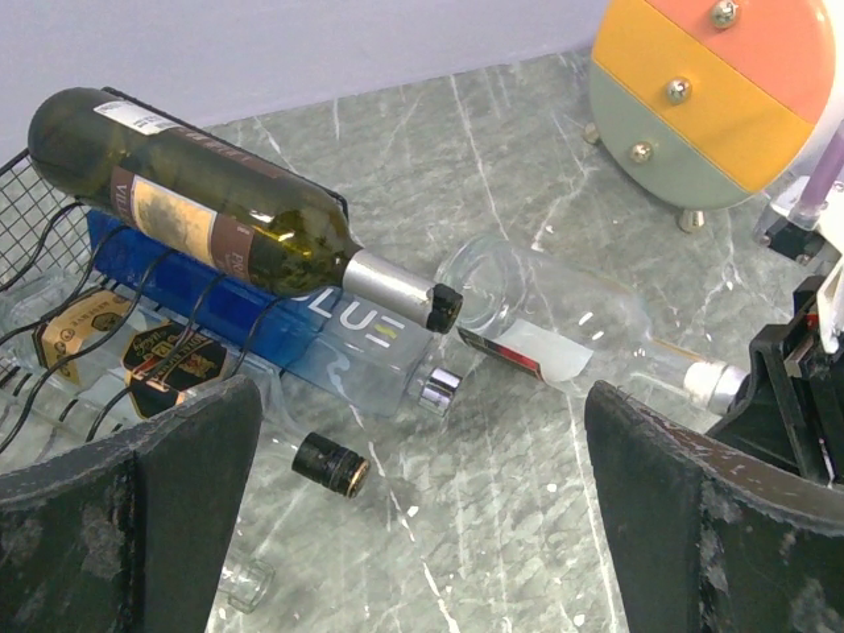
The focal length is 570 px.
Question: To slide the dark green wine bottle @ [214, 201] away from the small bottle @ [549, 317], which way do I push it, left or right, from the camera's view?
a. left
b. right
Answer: a

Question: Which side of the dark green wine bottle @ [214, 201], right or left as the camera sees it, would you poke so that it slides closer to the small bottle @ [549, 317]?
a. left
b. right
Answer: a

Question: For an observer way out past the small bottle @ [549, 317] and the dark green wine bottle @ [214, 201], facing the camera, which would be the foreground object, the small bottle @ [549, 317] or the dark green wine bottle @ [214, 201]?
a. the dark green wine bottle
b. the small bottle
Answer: b

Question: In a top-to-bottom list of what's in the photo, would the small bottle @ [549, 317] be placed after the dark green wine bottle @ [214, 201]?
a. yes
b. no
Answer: a

